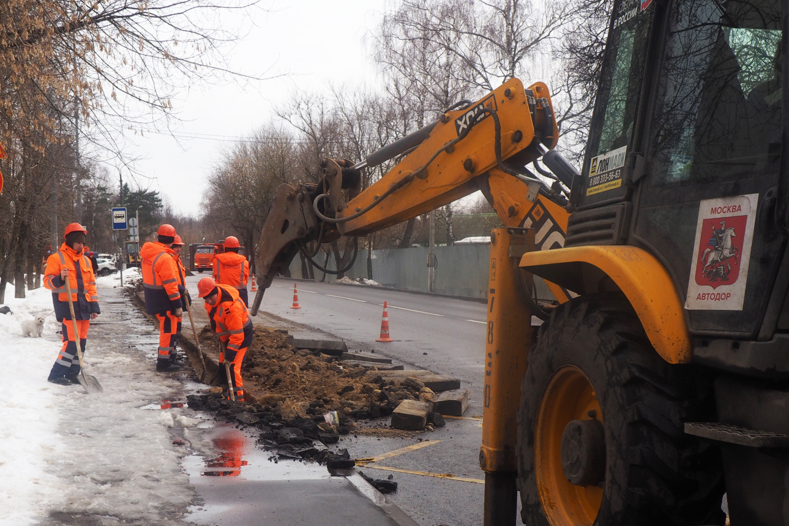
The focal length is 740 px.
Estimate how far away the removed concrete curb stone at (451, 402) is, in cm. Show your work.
Edge pixels: (433, 402), (468, 402)
Physical size ~ 36.4 cm
Apparent size = 468 - 433 = 35 px
Depth = focal length * physical size / apparent size = 740 * 36.4 / 35 = 769.6 cm
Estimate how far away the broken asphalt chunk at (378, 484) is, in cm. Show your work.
Edge pixels: (358, 472), (397, 489)
Physical size ~ 30.4 cm
Apparent size = sqrt((397 - 358)**2 + (489 - 472)**2) = 43 px
Depth = focal length * physical size / apparent size = 740 * 30.4 / 43 = 523.2 cm
